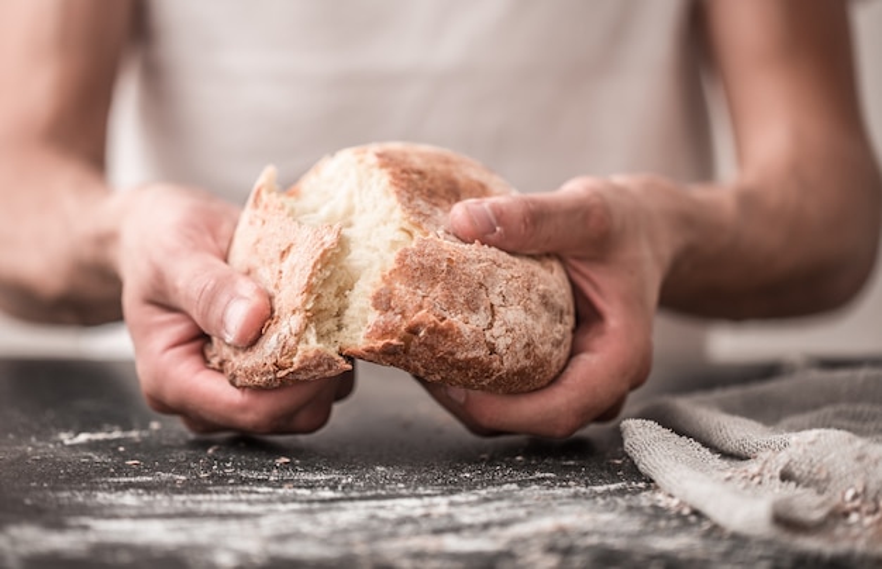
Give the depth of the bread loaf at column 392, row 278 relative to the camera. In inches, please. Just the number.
24.1

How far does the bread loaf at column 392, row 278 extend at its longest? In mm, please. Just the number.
145

